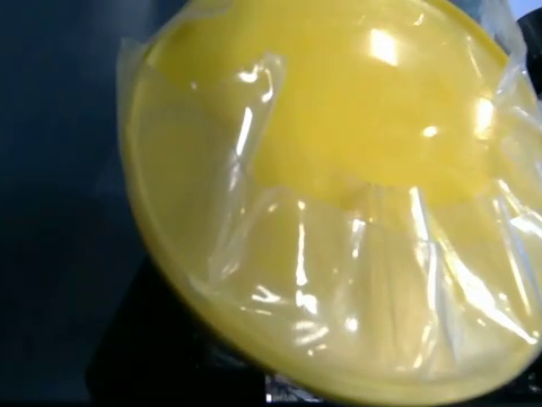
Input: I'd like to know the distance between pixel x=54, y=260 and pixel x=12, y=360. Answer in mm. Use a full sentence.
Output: The Euclidean distance from pixel x=54, y=260 to pixel x=12, y=360 measures 61 mm.
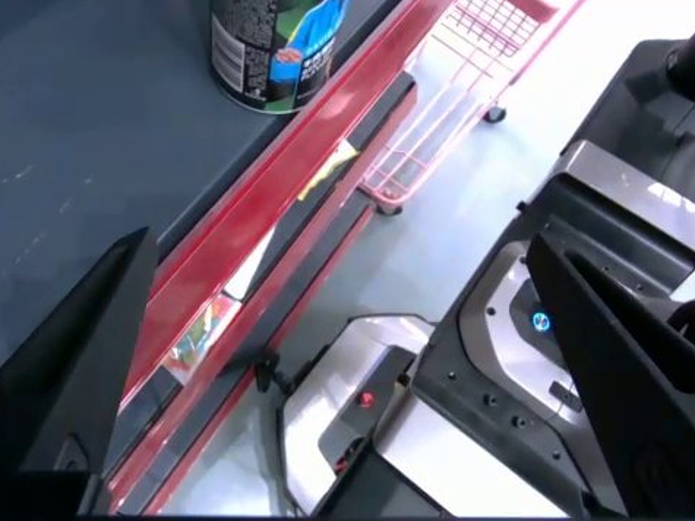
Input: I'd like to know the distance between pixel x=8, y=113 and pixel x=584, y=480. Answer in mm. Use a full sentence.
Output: The Euclidean distance from pixel x=8, y=113 to pixel x=584, y=480 measures 434 mm.
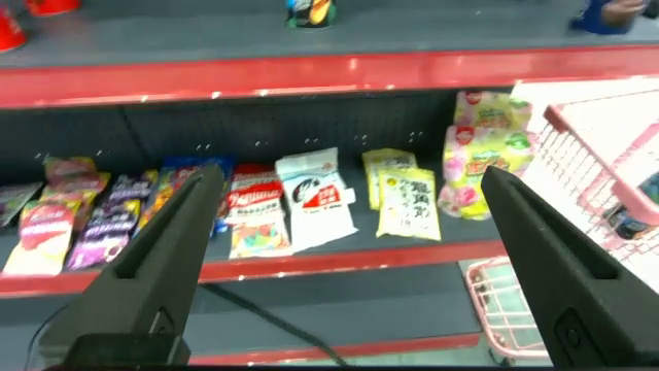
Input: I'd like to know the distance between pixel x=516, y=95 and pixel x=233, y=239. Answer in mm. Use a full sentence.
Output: The Euclidean distance from pixel x=516, y=95 to pixel x=233, y=239 measures 712 mm.
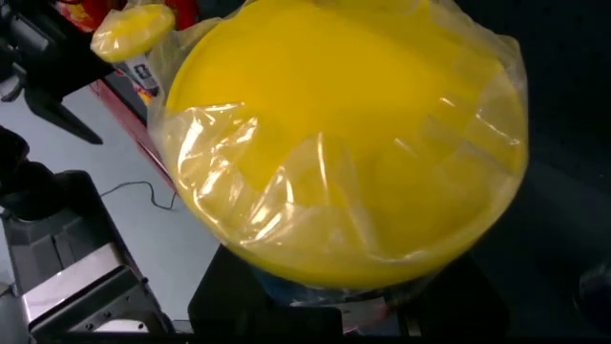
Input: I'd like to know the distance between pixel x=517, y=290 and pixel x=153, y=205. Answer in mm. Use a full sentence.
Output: The Euclidean distance from pixel x=517, y=290 to pixel x=153, y=205 measures 1547 mm.
